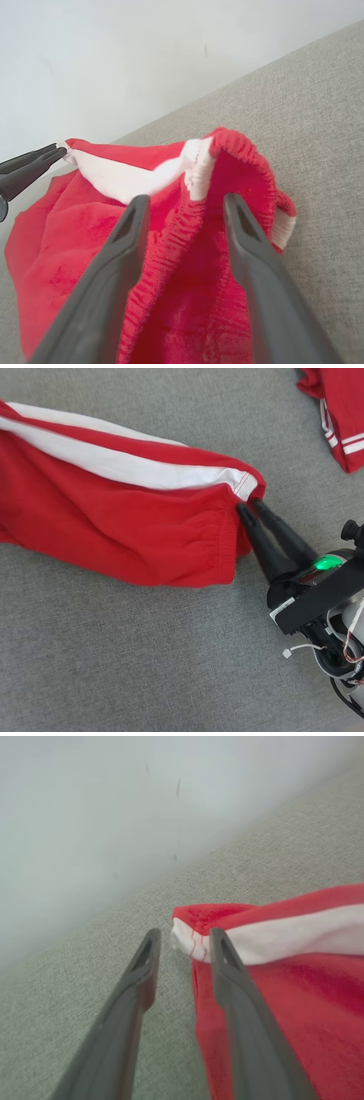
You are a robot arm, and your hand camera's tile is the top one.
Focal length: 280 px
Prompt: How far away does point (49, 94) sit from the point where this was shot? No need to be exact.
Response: 59cm

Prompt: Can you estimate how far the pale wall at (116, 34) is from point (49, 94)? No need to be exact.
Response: 20cm

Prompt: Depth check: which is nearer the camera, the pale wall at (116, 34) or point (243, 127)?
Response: point (243, 127)

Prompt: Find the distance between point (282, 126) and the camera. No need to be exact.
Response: 20cm

